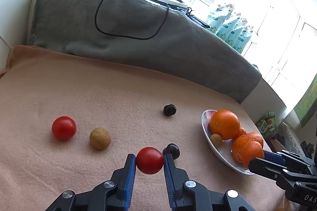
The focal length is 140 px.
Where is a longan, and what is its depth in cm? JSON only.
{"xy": [100, 138], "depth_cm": 16.1}
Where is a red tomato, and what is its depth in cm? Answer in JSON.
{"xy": [149, 160], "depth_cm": 11.5}
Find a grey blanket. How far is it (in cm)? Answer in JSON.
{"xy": [130, 32], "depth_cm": 27.9}
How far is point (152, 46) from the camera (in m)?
0.305
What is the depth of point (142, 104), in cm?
26.8
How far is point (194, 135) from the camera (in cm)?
26.5
